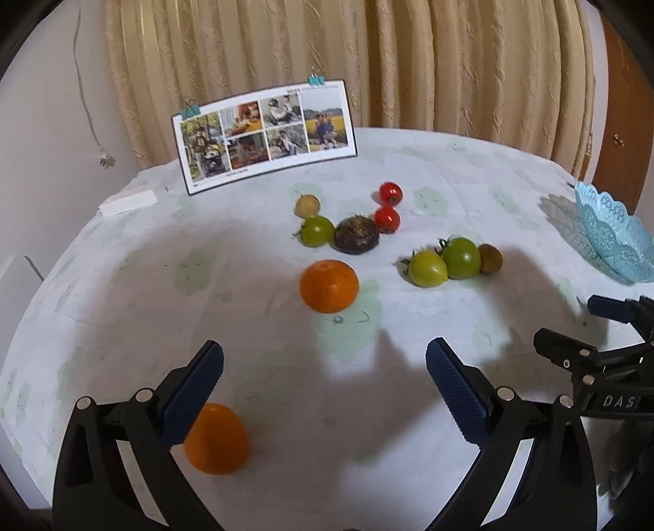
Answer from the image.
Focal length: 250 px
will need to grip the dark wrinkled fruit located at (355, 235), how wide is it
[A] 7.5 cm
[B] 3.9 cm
B
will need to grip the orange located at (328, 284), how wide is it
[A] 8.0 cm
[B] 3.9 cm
B
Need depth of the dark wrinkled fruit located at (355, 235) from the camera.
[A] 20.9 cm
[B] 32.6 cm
A
